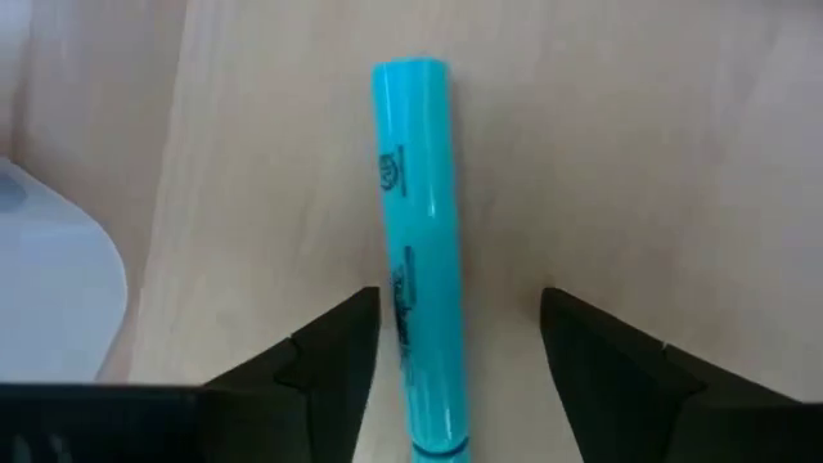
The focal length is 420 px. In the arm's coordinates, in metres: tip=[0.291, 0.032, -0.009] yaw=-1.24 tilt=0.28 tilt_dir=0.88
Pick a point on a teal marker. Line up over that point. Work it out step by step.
Teal marker: at (418, 245)
Spot straight below the gripper: (453, 308)
Offset right in the image ≈ -0.008 m
Offset up in the image ≈ 0.017 m
Image right, in the arm's axes = (cos(yaw), sin(yaw)) = (cos(-1.24), sin(-1.24)) = (0.325, -0.946)
Image up, in the arm's axes = (-sin(yaw), cos(yaw)) = (0.946, 0.325)
Move = offset right × image right + offset up × image up = -0.008 × (0.325, -0.946) + 0.017 × (0.946, 0.325) = (0.013, 0.013) m
Goal = tip + move = (0.291, 0.032) + (0.013, 0.013) = (0.304, 0.045) m
Distance to move = √(0.013² + 0.013²) = 0.018 m
Lined up before moving (within 0.02 m)? 0.018 < 0.02, so yes
